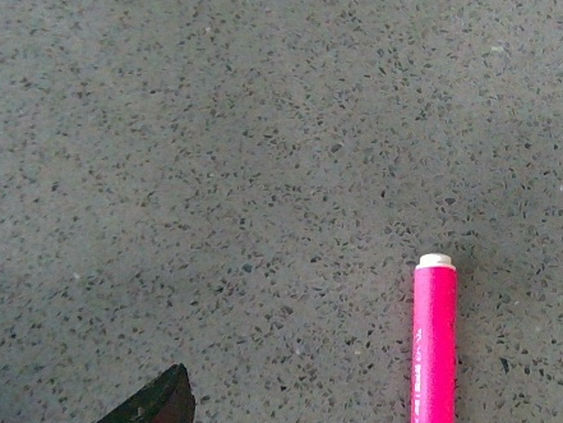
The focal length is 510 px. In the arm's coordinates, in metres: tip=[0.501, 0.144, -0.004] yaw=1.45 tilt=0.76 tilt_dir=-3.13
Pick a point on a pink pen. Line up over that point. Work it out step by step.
Pink pen: pixel (432, 367)
Going straight down, the gripper lands at: (399, 384)
Error right in the image ≈ 0.011 m
Error up in the image ≈ 0.006 m
Image right, in the arm's axes = (cos(yaw), sin(yaw)) = (cos(1.45), sin(1.45)) = (0.121, 0.993)
Image up, in the arm's axes = (-sin(yaw), cos(yaw)) = (-0.993, 0.121)
Move = error right × image right + error up × image up = 0.011 × (0.121, 0.993) + 0.006 × (-0.993, 0.121) = (-0.005, 0.012) m
New position = tip + move = (0.501, 0.144) + (-0.005, 0.012) = (0.496, 0.156) m
Length of the move = √((-0.005)² + 0.012²) = 0.013 m
Lined up before moving (within 0.02 m)? 0.013 < 0.02, so yes
